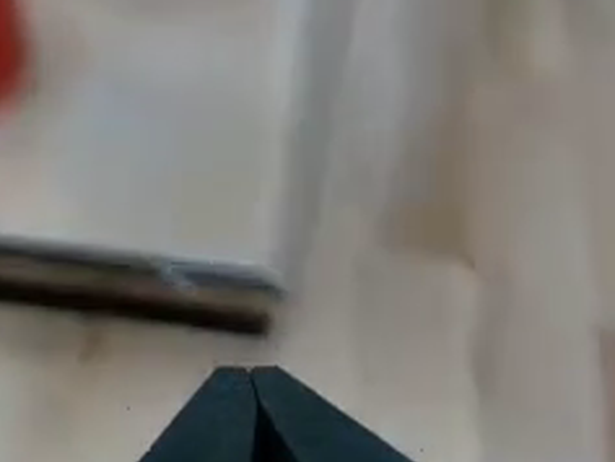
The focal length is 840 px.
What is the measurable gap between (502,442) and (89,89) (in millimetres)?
198

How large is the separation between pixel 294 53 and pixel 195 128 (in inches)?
2.27

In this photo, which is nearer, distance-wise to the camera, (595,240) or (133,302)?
(133,302)

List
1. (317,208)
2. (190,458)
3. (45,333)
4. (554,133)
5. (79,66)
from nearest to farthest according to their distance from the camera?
1. (190,458)
2. (45,333)
3. (79,66)
4. (317,208)
5. (554,133)

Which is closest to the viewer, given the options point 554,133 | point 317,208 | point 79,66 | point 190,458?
point 190,458

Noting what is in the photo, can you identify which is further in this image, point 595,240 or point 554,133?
point 554,133

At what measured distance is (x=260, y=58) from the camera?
0.339 meters

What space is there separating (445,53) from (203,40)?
0.130 m

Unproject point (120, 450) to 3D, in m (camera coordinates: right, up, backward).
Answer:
(-0.065, -0.076, -0.281)

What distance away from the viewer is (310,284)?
330mm

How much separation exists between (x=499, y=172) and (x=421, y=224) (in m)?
0.046

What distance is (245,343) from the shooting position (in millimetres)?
311

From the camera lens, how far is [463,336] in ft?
1.059

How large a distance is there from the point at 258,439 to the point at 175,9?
0.297 metres

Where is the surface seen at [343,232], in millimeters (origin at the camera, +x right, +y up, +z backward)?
(13, -1, -347)

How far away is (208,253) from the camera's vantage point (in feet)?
0.915

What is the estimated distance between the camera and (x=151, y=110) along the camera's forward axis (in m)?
0.317

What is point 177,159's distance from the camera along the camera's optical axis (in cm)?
30.3

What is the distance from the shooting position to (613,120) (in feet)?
1.303

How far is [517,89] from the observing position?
1.331ft

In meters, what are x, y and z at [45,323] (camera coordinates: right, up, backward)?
(-0.100, -0.035, -0.308)

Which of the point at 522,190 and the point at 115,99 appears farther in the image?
the point at 522,190

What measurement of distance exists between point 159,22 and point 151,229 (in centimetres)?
10.8
